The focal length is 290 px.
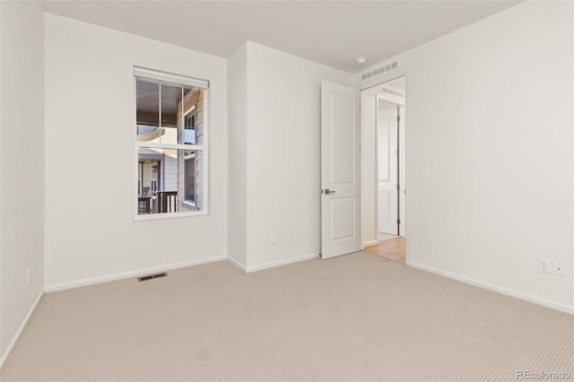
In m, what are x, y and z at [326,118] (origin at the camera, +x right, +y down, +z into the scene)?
(0.50, -0.93, 3.79)

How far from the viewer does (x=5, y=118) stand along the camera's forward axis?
69.2 inches

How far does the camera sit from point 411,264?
11.6 feet

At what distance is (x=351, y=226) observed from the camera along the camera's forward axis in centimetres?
412

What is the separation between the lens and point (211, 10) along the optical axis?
106 inches

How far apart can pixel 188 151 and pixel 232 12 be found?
1810 millimetres

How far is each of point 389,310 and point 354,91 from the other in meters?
2.91

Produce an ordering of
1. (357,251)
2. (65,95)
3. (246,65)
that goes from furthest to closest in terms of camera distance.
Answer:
(357,251), (246,65), (65,95)

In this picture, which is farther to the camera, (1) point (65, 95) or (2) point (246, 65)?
(2) point (246, 65)

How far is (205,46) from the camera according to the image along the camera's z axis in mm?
3432

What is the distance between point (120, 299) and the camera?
8.48 ft

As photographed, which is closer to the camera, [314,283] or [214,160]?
[314,283]

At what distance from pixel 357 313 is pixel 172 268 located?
219 cm

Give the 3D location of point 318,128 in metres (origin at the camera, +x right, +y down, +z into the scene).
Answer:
(0.43, -0.84, 3.96)

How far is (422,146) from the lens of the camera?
11.1 ft

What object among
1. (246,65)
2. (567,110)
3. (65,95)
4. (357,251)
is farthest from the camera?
(357,251)

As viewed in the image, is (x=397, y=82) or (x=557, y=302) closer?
(x=557, y=302)

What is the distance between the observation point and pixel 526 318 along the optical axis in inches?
87.6

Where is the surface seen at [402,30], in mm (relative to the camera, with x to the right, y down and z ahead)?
(1198, -1664, 3057)

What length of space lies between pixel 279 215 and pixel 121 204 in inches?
68.7

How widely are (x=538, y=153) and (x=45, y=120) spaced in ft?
14.4

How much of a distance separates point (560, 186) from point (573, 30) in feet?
3.99

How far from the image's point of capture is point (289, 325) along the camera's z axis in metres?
2.13
